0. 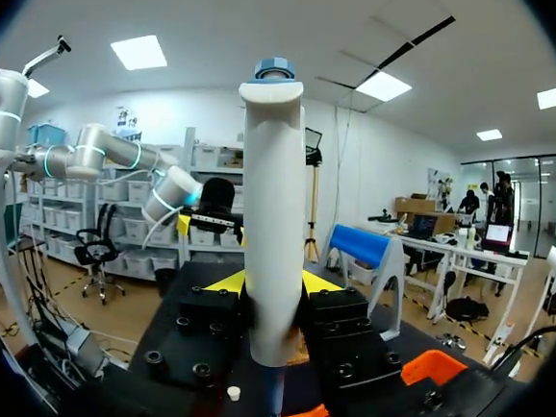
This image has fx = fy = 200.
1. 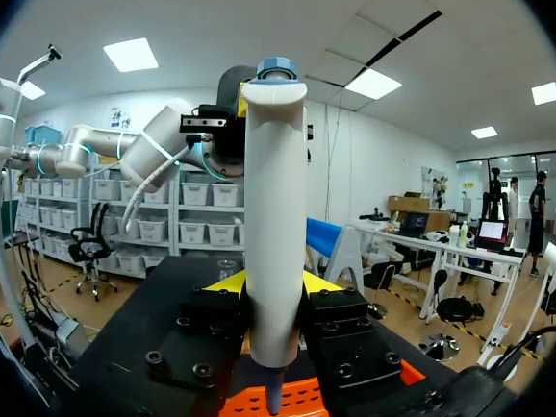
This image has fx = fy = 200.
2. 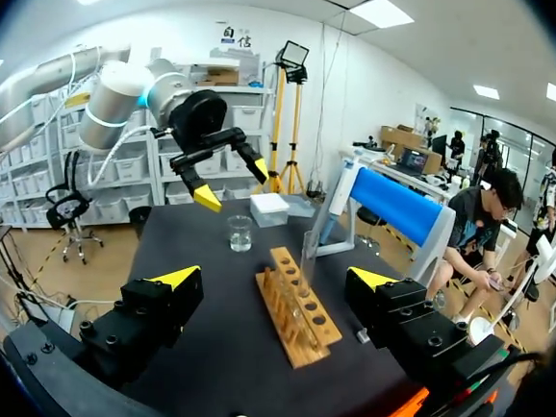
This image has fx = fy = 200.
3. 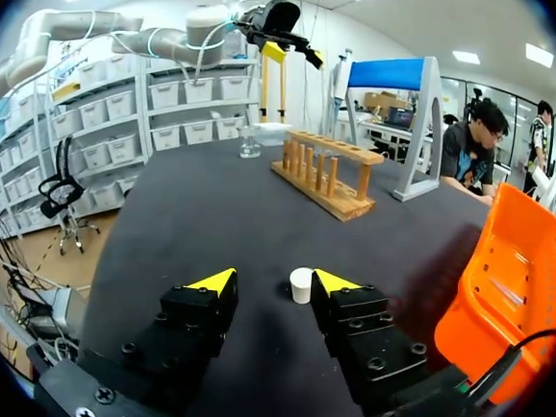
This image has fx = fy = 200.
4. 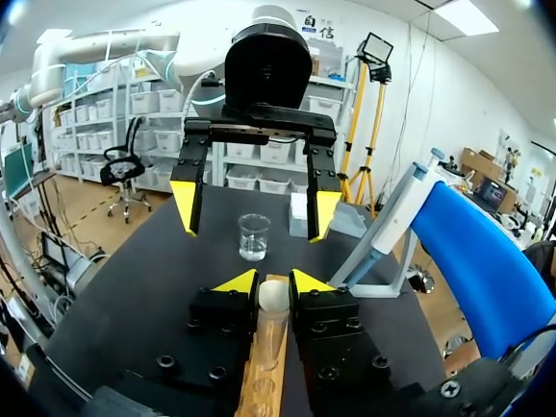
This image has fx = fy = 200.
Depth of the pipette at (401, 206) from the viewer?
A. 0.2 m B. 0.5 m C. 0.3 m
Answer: A. 0.2 m
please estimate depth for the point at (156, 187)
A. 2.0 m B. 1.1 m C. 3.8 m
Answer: A. 2.0 m
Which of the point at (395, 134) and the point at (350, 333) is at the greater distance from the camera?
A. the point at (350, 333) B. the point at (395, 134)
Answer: B. the point at (395, 134)
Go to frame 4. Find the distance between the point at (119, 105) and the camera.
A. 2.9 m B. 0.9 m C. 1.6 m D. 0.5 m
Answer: C. 1.6 m
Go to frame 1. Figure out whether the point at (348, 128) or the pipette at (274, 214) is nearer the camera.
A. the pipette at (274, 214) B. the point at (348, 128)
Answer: A. the pipette at (274, 214)
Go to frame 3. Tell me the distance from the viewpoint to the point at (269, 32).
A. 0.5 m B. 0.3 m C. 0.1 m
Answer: B. 0.3 m
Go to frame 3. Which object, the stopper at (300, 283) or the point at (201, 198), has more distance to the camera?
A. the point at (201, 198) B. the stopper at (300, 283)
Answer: A. the point at (201, 198)
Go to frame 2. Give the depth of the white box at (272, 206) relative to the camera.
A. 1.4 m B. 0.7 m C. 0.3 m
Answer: B. 0.7 m
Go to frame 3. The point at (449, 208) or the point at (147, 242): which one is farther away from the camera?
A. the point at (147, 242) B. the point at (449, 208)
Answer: B. the point at (449, 208)
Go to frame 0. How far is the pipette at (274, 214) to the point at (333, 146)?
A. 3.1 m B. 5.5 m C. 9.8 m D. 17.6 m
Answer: A. 3.1 m
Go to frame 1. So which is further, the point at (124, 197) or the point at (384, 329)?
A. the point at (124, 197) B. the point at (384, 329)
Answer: A. the point at (124, 197)
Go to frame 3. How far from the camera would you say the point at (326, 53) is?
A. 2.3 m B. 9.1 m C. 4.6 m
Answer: A. 2.3 m
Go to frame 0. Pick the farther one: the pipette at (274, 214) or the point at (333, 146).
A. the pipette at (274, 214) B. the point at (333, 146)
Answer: B. the point at (333, 146)
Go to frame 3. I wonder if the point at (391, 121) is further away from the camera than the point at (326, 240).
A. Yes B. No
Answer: A. Yes
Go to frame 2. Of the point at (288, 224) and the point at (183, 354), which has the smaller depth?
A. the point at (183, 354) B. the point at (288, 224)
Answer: A. the point at (183, 354)
